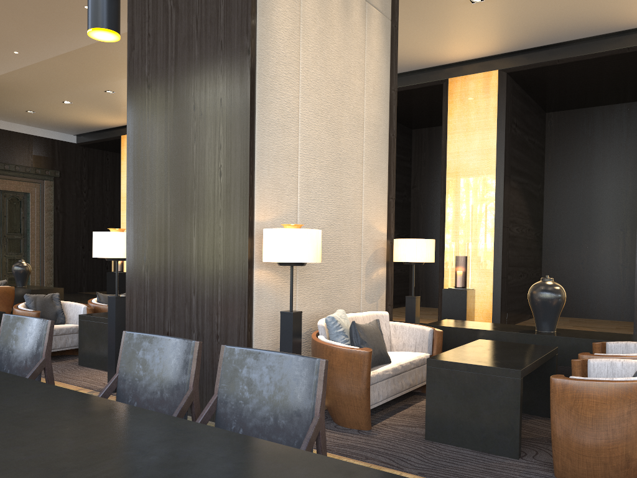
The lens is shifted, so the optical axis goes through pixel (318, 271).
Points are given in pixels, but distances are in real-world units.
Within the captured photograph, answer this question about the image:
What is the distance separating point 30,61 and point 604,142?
10.3m

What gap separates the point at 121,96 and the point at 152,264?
8596mm

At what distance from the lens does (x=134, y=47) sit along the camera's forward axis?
420 centimetres

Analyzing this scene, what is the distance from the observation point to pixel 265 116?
12.2 ft

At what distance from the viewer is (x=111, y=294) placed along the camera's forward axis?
536 inches

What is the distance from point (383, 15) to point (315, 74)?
4.51 feet

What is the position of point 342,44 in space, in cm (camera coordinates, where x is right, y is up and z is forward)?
(20, 185, 450)

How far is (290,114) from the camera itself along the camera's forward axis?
3.96 metres

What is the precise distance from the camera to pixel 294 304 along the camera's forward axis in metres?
4.06

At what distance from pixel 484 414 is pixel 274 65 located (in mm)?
2657

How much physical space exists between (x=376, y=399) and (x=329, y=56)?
266 cm

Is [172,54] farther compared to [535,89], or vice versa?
[535,89]

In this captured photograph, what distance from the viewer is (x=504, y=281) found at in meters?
9.07

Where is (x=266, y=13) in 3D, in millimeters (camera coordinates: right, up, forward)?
(-349, 1736, 3703)

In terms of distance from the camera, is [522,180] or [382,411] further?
[522,180]

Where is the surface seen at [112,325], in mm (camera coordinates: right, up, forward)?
(-1693, -440, 4521)

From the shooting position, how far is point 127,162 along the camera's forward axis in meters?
4.27

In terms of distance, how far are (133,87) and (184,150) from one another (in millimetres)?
784

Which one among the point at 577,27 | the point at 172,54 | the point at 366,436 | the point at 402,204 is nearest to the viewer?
the point at 366,436

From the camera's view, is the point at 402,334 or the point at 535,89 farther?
the point at 535,89

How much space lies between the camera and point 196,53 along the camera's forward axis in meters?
3.83

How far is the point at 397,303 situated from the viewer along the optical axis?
12468 mm

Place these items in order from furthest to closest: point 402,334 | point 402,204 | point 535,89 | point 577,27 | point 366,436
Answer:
point 402,204 → point 535,89 → point 577,27 → point 402,334 → point 366,436
